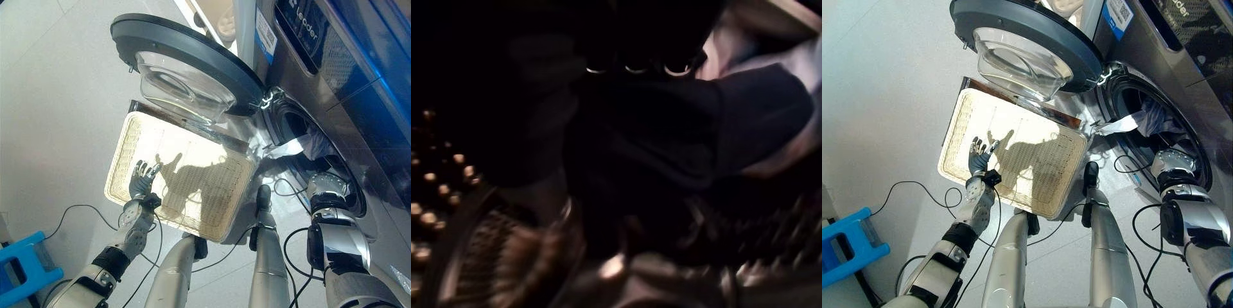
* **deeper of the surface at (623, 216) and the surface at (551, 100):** The surface at (623, 216).
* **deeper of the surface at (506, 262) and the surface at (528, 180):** The surface at (506, 262).
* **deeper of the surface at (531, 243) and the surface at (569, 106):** The surface at (531, 243).
